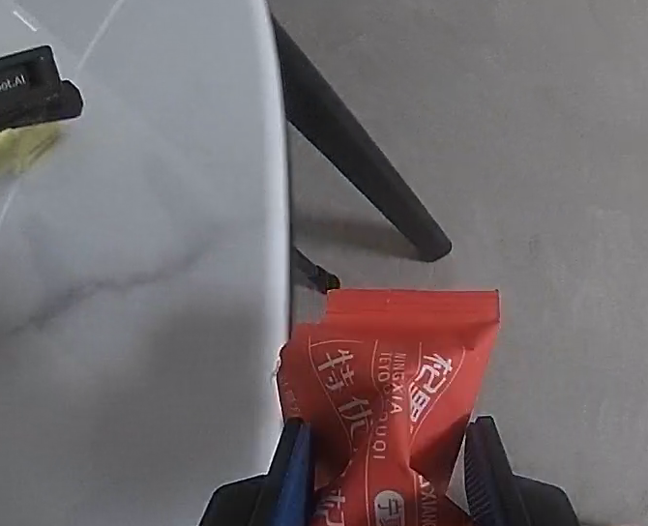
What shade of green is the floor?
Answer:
It isn't green; the floor is grey
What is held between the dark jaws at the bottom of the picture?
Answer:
A red packet with white writing
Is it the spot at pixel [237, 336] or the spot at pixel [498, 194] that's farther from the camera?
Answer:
spot at pixel [498, 194]
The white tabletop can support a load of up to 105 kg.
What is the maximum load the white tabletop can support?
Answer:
105 kg
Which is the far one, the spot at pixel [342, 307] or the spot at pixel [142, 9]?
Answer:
spot at pixel [142, 9]
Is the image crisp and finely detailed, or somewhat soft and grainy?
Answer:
Somewhat soft and grainy
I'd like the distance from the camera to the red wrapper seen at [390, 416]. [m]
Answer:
0.110
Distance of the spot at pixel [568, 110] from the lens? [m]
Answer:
1.004
